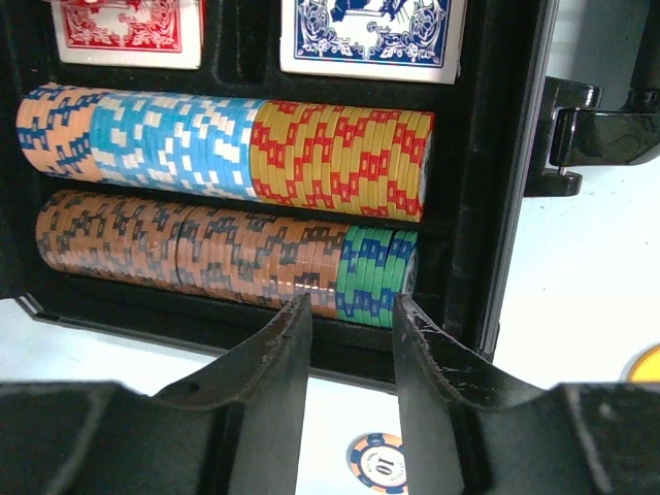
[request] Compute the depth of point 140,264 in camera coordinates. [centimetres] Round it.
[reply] 19 centimetres
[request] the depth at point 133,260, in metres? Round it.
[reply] 0.19 metres
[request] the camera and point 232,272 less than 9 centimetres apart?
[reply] No
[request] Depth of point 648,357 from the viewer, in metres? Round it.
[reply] 0.18 metres
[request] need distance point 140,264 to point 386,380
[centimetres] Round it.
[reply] 11 centimetres
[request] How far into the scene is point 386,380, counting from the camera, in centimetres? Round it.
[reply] 17 centimetres
